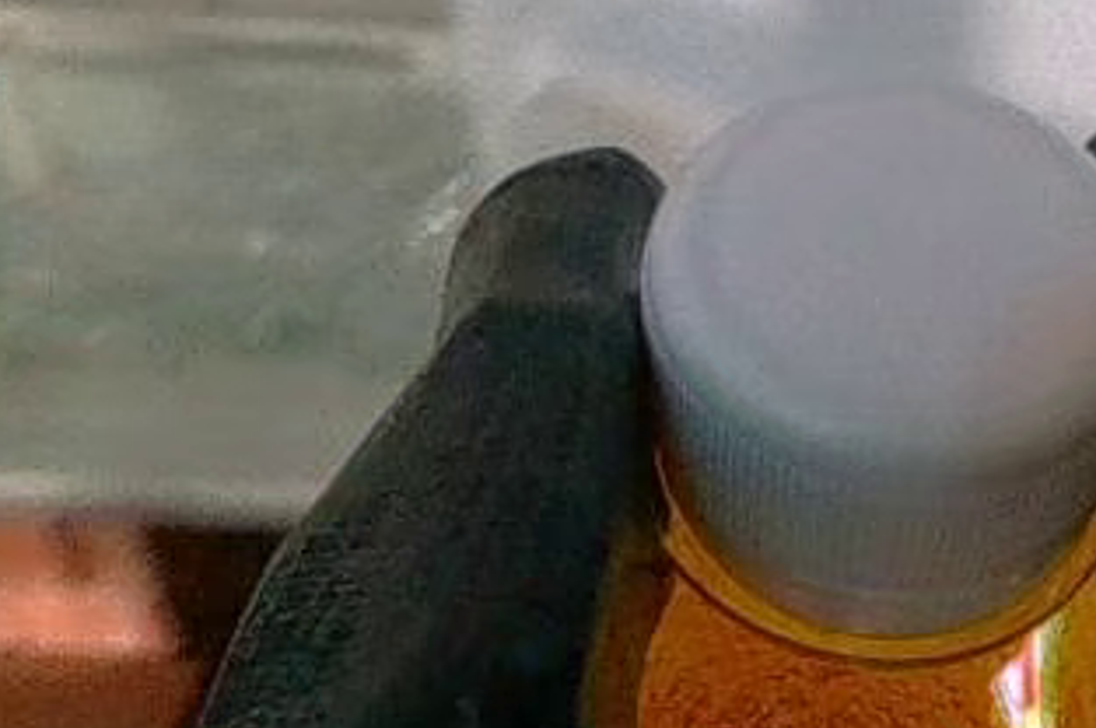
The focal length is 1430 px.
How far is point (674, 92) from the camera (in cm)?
39.5
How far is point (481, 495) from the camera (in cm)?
6.3
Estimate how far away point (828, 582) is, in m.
0.077
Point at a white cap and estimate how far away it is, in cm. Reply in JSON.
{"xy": [898, 288], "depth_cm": 7.4}
